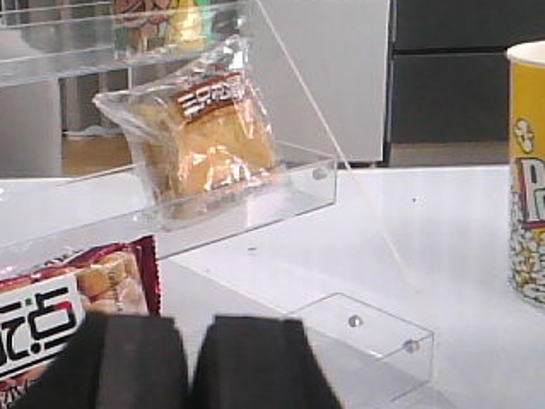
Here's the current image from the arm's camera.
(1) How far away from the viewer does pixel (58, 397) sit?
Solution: Around 0.091m.
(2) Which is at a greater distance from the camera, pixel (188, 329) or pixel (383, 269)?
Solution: Pixel (383, 269).
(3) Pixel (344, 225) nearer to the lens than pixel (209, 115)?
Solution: No.
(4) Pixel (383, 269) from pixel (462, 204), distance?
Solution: Around 0.183m.
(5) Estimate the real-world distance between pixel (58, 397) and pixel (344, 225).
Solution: Around 0.705m.
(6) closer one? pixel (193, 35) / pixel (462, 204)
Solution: Pixel (193, 35).
